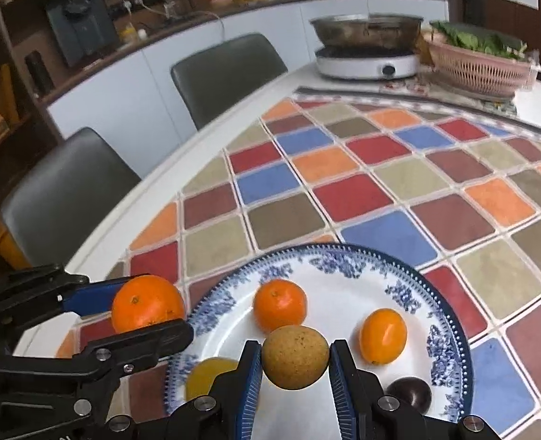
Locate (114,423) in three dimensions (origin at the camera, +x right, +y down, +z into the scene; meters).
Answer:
(-0.046, 0.054, 0.058)

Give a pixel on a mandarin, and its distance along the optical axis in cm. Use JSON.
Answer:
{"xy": [279, 305], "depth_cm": 19.0}

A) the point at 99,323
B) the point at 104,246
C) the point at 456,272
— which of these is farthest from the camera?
the point at 104,246

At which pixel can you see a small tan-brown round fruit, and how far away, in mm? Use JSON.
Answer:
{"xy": [296, 357], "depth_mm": 100}

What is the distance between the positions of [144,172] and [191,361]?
924mm

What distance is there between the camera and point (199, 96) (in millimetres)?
720

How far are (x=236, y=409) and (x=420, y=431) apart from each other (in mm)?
52

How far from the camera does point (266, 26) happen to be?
4.247ft

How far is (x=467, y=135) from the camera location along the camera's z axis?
34.5cm

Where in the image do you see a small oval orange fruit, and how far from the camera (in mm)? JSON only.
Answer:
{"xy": [383, 335], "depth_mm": 158}

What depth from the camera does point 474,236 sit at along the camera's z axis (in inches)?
8.74

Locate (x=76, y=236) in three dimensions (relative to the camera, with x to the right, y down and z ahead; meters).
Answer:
(-0.525, 0.020, 0.659)

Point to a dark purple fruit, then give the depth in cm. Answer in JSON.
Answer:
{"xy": [409, 393], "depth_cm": 12.9}

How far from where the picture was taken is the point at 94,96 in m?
0.754

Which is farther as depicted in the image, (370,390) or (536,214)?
(536,214)

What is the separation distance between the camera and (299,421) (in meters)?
0.153

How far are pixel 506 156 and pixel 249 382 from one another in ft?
1.377

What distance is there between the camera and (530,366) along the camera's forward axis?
12.5 cm

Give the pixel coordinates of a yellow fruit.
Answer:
(209,378)

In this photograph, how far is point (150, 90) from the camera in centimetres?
92.0

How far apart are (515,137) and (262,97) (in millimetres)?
510

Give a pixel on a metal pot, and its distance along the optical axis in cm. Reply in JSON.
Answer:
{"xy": [367, 33], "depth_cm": 47.4}

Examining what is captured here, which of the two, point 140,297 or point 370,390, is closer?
point 370,390
